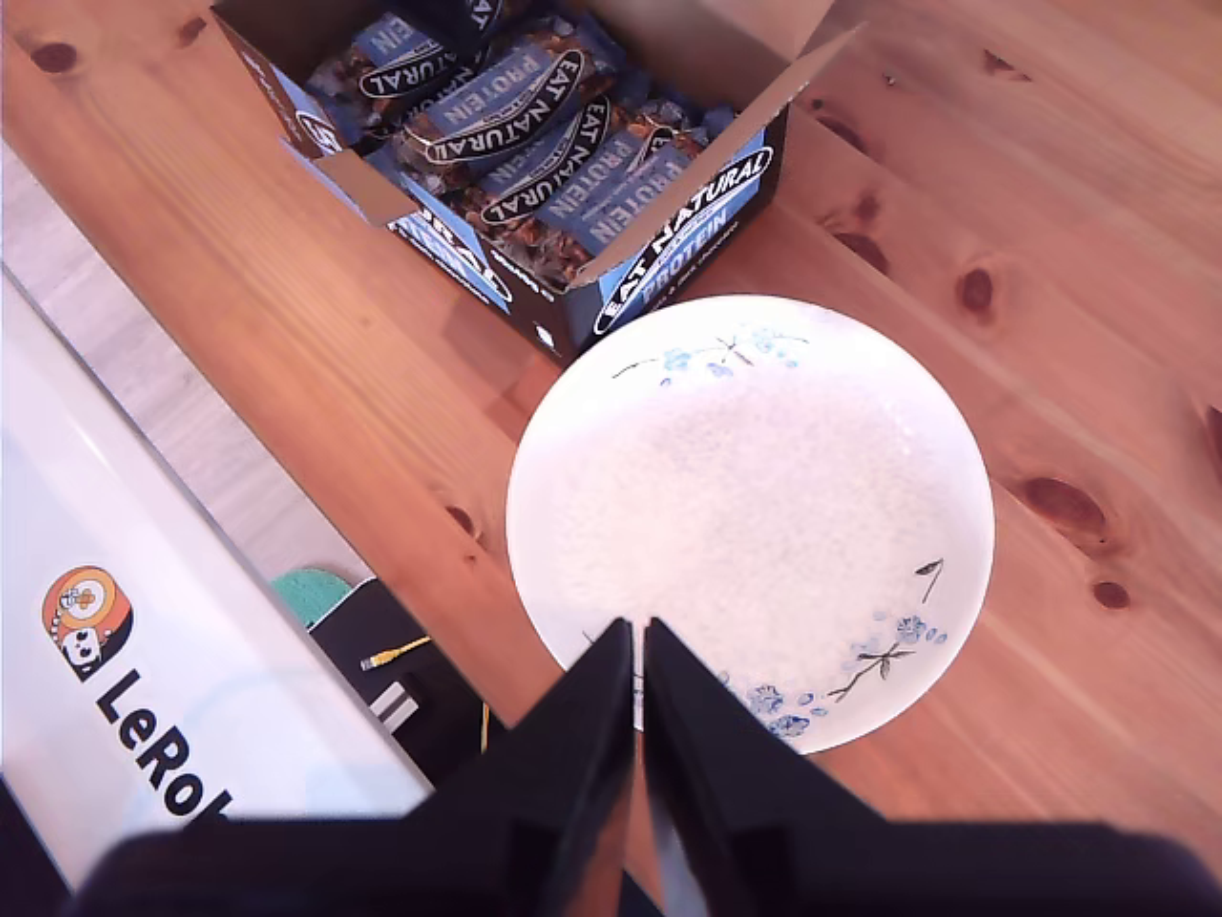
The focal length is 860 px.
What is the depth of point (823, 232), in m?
0.435
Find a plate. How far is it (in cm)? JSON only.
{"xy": [749, 476], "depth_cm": 38.3}
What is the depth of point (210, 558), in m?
0.387
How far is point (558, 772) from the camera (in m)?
0.086
